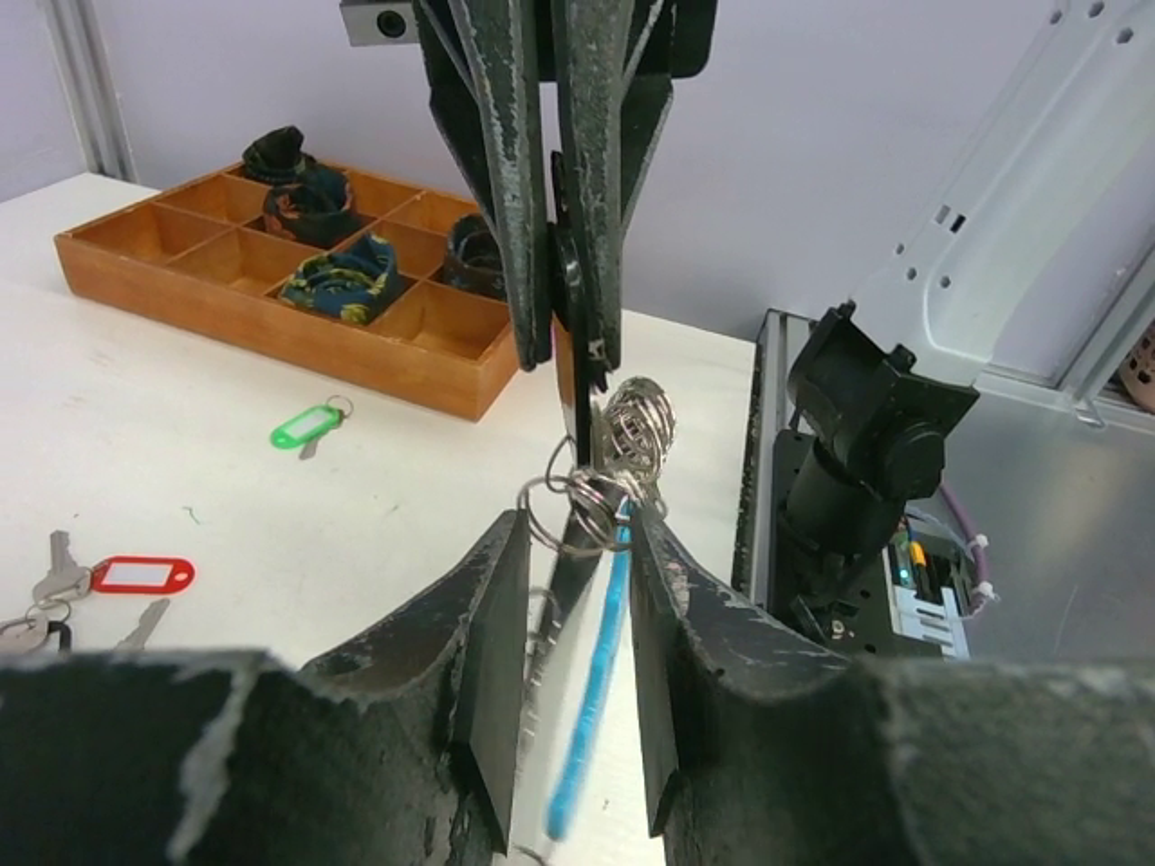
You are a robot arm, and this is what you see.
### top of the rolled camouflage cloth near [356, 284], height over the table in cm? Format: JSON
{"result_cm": 7.1}

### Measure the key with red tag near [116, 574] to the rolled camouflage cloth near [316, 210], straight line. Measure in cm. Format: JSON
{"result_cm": 35.6}

